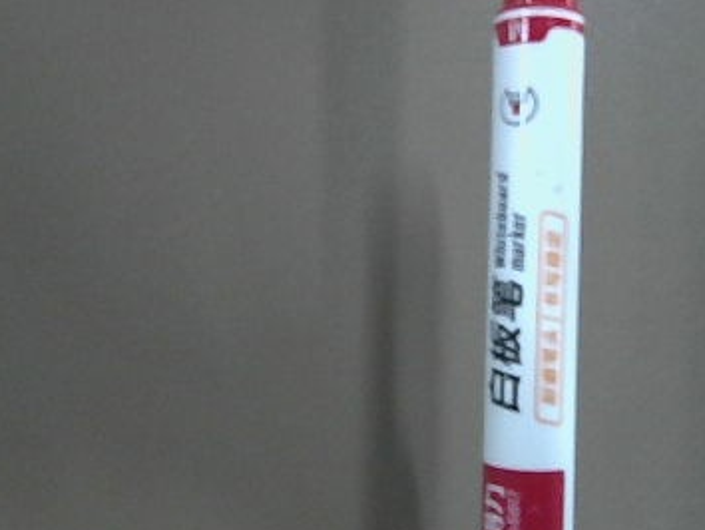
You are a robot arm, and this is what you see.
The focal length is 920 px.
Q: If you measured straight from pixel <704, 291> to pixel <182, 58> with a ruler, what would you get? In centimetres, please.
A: Roughly 12.6 cm in a straight line.
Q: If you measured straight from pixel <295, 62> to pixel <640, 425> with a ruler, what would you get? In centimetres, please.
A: Roughly 11.0 cm in a straight line.
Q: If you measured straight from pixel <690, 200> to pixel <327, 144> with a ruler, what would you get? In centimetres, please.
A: Roughly 8.3 cm in a straight line.
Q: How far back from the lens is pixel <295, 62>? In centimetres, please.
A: Depth: 20.3 cm.
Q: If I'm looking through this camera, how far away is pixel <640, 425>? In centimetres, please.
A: That's 20.0 cm.
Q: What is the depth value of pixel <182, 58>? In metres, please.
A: It's 0.202 m away.
